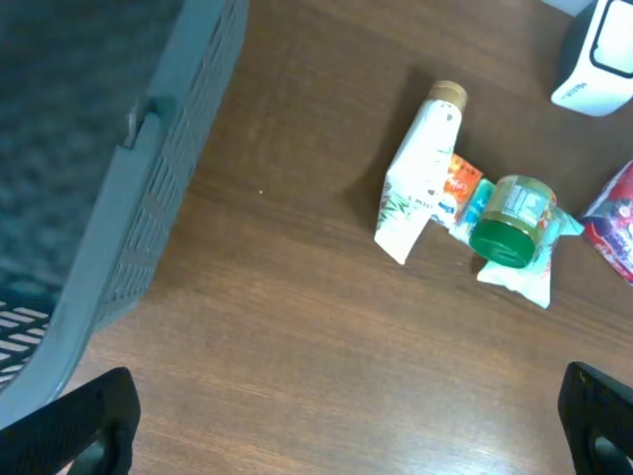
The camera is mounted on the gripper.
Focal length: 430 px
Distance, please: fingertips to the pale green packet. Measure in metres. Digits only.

0.43

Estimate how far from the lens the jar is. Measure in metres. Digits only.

0.44

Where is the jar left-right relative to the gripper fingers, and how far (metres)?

0.16 right

